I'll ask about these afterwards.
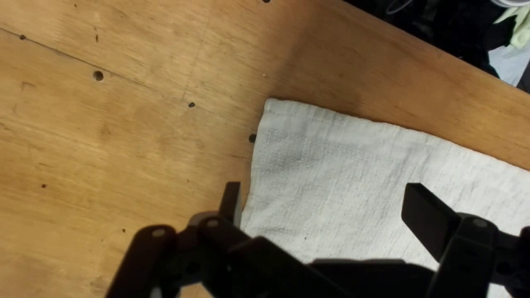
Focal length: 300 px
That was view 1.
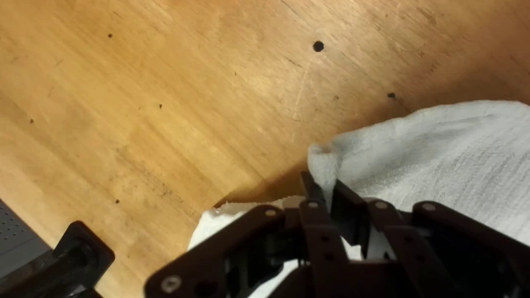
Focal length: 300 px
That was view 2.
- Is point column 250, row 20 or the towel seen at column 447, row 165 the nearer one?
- The towel seen at column 447, row 165.
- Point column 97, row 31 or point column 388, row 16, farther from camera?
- Point column 97, row 31.
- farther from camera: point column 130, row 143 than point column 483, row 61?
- Yes.
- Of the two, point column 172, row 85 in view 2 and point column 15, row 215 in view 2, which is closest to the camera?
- Point column 172, row 85 in view 2.
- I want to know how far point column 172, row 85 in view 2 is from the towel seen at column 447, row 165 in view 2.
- 10.5 inches.
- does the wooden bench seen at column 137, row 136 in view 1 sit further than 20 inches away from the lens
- No.
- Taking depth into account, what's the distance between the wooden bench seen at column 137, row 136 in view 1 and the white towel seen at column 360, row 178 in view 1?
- 9.6 inches.
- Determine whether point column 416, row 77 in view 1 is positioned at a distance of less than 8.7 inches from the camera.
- No.
